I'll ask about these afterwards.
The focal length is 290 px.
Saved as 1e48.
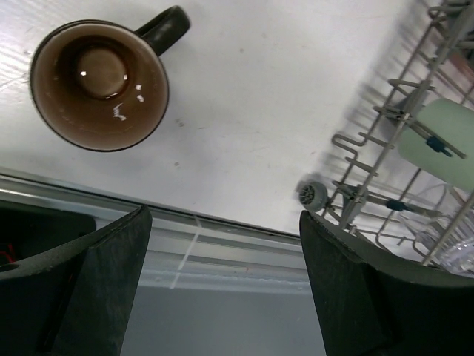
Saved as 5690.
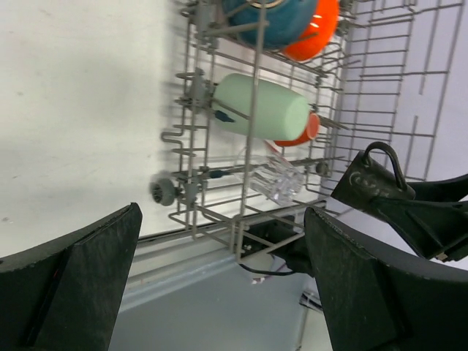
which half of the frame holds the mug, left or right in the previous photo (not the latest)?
left
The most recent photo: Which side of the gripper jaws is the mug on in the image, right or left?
right
